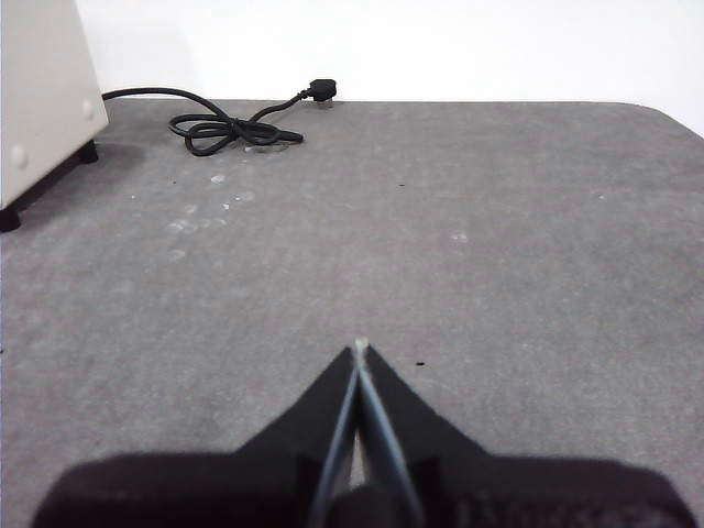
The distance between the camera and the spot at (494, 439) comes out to 25 centimeters.
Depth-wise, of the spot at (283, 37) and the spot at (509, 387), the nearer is the spot at (509, 387).
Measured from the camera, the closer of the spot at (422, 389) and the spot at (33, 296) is the spot at (422, 389).
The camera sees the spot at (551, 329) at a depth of 31 centimeters.
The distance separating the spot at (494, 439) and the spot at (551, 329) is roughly 10 centimeters.
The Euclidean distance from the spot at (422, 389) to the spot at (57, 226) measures 34 centimeters.
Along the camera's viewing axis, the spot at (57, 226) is 42 centimeters out.
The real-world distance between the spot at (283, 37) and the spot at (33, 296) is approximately 49 centimeters.
